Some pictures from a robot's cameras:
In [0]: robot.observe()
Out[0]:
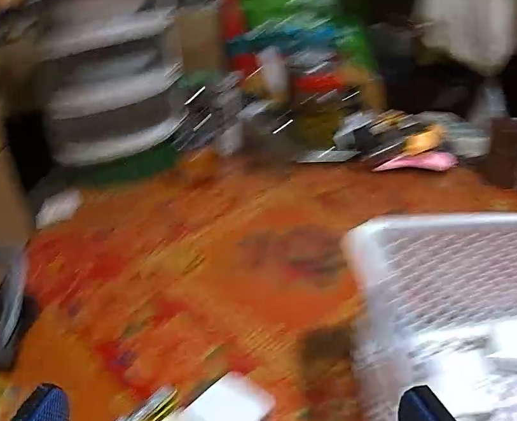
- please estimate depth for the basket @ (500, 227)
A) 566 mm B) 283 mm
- B
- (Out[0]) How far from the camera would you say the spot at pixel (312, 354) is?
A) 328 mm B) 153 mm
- A
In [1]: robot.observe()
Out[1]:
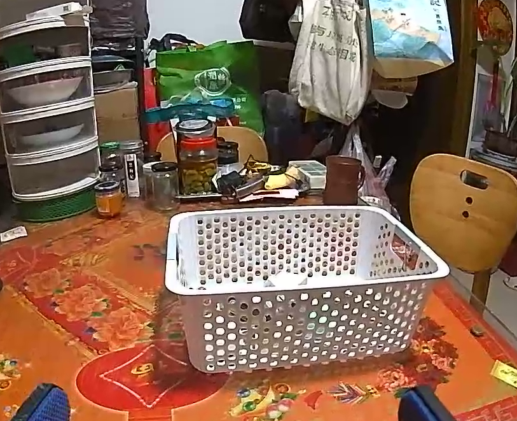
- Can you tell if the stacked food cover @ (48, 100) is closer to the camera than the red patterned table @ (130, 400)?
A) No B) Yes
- A
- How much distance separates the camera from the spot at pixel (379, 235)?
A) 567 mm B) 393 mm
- A
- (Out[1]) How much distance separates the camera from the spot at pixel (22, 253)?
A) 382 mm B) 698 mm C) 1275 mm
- B
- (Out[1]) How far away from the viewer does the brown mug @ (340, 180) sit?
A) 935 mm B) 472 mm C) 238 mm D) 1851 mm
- A
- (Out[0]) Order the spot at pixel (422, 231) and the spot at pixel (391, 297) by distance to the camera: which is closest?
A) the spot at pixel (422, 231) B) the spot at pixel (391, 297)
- B
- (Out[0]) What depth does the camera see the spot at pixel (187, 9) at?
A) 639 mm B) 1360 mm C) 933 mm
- C
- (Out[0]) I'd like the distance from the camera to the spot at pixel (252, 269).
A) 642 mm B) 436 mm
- B
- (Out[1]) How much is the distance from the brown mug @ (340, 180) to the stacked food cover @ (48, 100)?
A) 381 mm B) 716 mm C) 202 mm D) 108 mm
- B
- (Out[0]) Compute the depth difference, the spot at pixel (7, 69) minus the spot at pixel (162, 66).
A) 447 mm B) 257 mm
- B
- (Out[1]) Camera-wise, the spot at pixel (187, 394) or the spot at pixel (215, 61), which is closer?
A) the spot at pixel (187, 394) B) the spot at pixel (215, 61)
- A
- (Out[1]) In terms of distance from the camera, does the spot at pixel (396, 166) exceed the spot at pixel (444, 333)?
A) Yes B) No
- A
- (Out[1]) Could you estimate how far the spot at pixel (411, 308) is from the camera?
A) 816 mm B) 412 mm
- B
